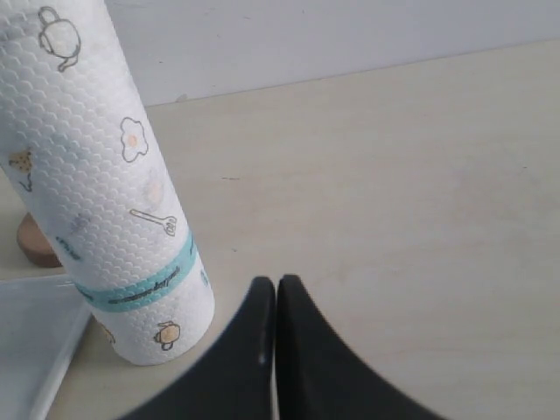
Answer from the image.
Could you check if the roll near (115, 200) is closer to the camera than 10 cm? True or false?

false

